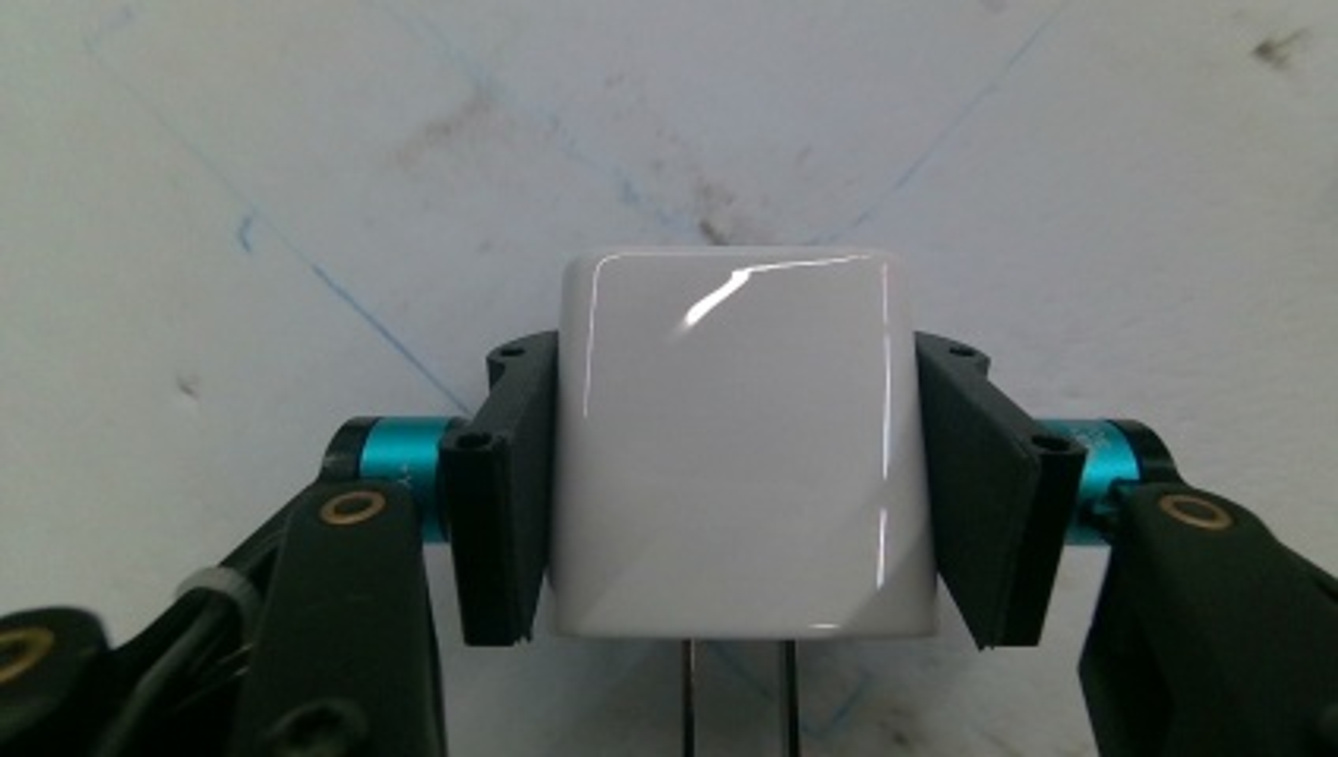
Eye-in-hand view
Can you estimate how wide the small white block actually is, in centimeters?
4.7 cm
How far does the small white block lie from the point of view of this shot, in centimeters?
8.6 cm
